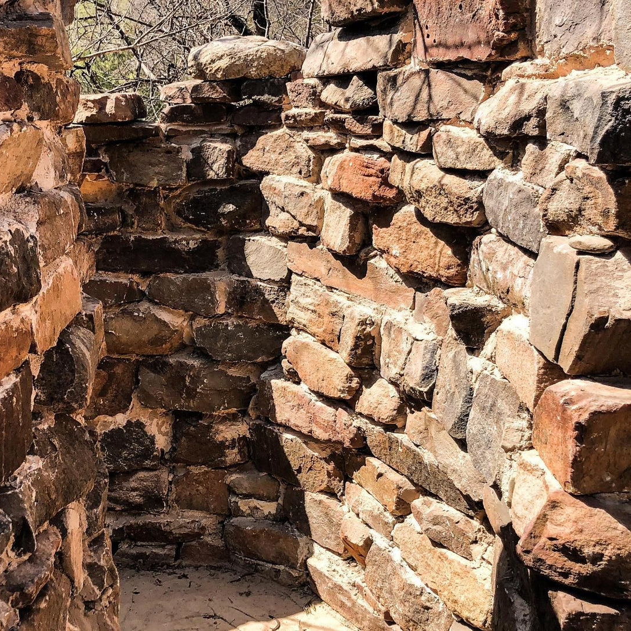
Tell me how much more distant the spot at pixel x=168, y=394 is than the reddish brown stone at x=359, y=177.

The distance from the camera to the spot at pixel x=168, y=394 minus the distance to the reddish brown stone at x=359, y=177 comes out to 0.75 m.

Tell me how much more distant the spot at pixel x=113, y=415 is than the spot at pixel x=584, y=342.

The distance from the camera to the spot at pixel x=113, y=415 minus the distance to the spot at pixel x=584, y=342 comes out to 1.91 m.

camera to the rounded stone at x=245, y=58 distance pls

The depth of the rounded stone at x=245, y=58 is 3.97 m.

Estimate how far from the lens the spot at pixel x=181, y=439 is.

Looking through the camera, the spot at pixel x=181, y=439 is about 4.33 m away.

